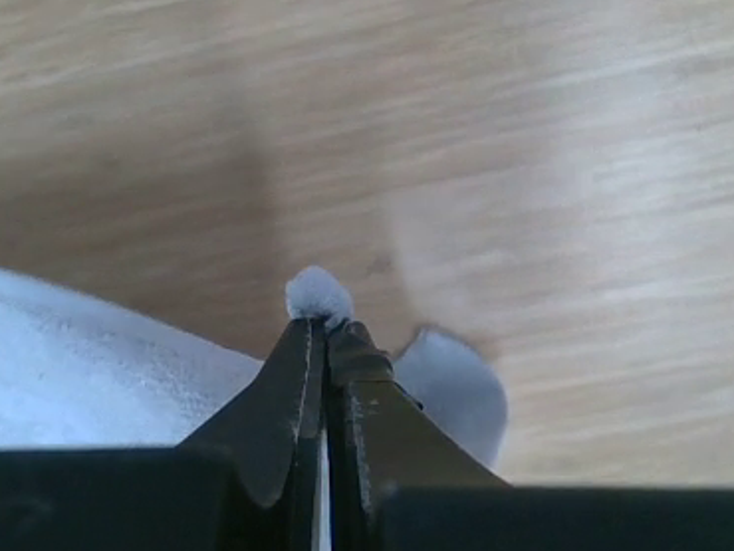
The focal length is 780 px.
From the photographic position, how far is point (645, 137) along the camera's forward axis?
0.853ft

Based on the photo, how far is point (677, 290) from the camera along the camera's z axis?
0.28 meters

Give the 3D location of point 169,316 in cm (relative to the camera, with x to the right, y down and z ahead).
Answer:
(-7.3, 1.5, 28.5)

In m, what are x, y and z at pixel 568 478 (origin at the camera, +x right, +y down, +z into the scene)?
(0.076, 0.077, 0.299)

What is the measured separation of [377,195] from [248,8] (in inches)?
2.98

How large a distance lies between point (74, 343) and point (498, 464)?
165mm

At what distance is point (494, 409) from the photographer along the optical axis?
0.951 ft

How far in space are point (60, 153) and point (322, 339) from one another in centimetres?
17.2

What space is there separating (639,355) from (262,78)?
166 millimetres

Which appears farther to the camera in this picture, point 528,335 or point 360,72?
point 528,335

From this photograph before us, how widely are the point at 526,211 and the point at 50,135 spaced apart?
0.17m

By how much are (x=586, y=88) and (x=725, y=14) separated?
4.8 centimetres

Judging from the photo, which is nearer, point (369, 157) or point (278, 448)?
point (278, 448)

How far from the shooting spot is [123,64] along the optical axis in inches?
10.20

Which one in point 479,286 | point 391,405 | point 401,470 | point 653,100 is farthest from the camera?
point 479,286

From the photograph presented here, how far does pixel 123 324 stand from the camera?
281 mm

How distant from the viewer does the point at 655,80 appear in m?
0.25

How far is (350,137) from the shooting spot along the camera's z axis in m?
0.26

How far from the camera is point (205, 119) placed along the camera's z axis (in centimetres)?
26.4

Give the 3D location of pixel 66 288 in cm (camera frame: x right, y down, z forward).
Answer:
(-11.1, 0.5, 28.3)

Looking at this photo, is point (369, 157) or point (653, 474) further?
point (653, 474)

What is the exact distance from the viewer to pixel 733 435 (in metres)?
0.29

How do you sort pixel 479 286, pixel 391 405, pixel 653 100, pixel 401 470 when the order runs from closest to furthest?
pixel 401 470
pixel 391 405
pixel 653 100
pixel 479 286
